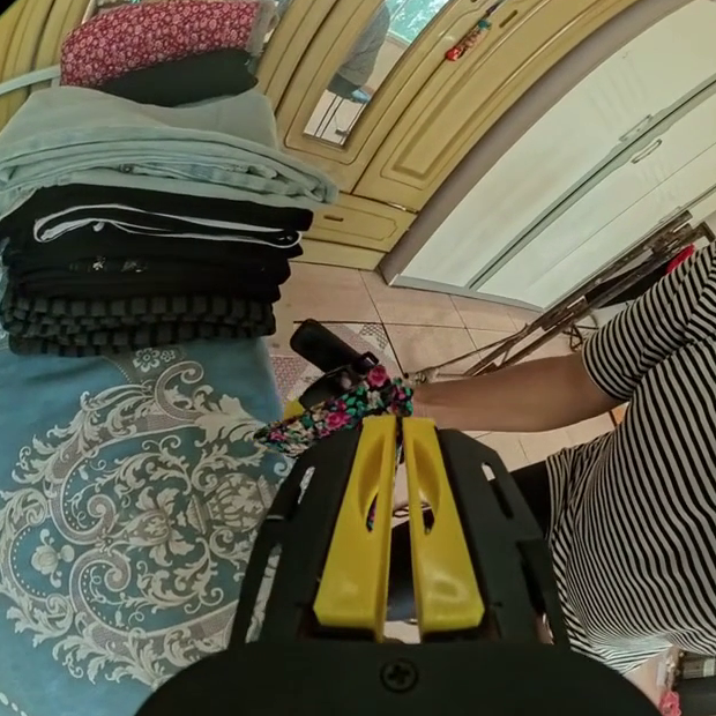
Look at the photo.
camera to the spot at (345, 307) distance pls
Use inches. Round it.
Maybe 79 in.
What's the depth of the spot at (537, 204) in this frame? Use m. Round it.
Around 1.96 m.
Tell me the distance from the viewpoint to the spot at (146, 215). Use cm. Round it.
Roughly 40 cm.
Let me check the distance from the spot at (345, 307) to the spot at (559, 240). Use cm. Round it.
Around 192 cm, point to point.
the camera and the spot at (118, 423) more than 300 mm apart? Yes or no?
Yes.
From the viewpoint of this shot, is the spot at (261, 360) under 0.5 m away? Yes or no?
No.
